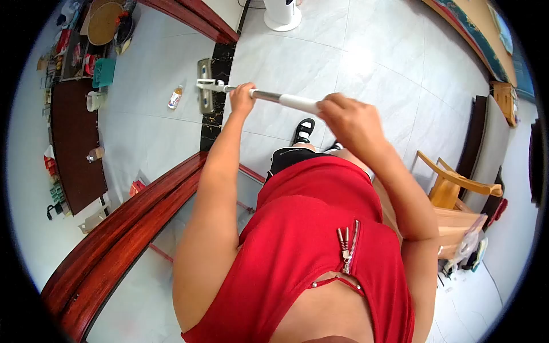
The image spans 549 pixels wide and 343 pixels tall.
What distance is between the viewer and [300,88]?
114.7cm

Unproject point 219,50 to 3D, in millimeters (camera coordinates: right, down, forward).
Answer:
(-426, -861, 1104)

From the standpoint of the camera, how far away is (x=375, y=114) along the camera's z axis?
0.736 ft

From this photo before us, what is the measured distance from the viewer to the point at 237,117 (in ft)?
1.512

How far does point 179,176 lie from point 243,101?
28.23 inches

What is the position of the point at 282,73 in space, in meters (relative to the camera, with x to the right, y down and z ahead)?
(0.053, -0.623, 1.129)

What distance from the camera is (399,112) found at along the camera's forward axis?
3.772 feet

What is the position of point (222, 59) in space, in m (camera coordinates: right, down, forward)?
(-0.403, -0.788, 1.138)

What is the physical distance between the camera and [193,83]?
3.901 ft

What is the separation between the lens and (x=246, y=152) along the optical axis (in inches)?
52.80

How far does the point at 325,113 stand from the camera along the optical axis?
26.8 cm

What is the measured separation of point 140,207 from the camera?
0.625 m

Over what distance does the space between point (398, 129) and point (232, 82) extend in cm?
138.6

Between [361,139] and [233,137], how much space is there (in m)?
0.308

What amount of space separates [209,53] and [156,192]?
3.536 feet

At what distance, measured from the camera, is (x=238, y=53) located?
3.629 ft
